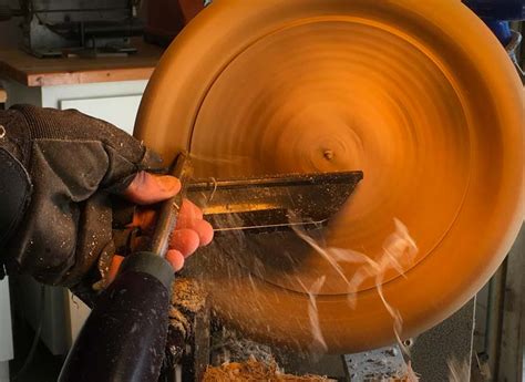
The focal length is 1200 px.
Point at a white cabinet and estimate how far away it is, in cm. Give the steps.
Pixel: (85, 99)
Opposite edges: (7, 92), (139, 103)
Span in the image = sqrt((139 - 7)**2 + (103 - 92)**2) = 132 px
Real span ~ 27.0 cm
Depth = focal length * real span / span in the image = 1200 * 27.0 / 132 = 245.5 cm
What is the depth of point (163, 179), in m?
1.464
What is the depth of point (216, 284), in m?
1.570
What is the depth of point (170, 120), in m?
1.568
